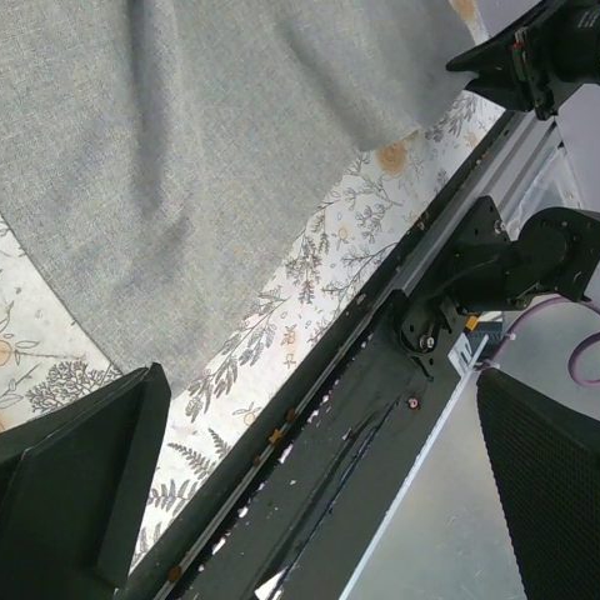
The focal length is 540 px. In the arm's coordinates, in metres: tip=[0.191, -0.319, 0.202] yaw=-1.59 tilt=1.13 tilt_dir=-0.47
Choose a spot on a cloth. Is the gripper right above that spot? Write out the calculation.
Cloth: at (156, 121)
Going straight down, the gripper lands at: (81, 361)
Gap right in the picture ≈ 0.036 m
Gap up in the picture ≈ 0.142 m
Picture right, in the arm's axes = (cos(yaw), sin(yaw)) = (cos(-1.59), sin(-1.59)) = (-0.019, -1.000)
Picture up, in the arm's axes = (-sin(yaw), cos(yaw)) = (1.000, -0.019)
Move = gap right × picture right + gap up × picture up = 0.036 × (-0.019, -1.000) + 0.142 × (1.000, -0.019) = (0.141, -0.039) m
Goal = tip + move = (0.191, -0.319) + (0.141, -0.039) = (0.332, -0.358) m
Distance to move = √(0.141² + (-0.039)²) = 0.146 m
Lined up (within 0.02 m)? 0.146 ≥ 0.02, so no
